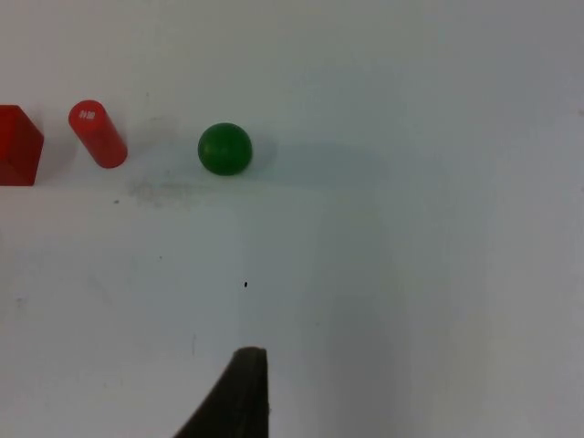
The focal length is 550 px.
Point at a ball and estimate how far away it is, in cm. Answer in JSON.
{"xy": [224, 149], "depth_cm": 44.4}
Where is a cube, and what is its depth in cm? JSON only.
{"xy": [15, 145], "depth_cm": 44.1}
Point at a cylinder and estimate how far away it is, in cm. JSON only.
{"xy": [99, 136], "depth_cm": 43.6}
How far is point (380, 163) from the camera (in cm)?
48.0
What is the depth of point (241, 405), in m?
0.087
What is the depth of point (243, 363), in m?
0.105
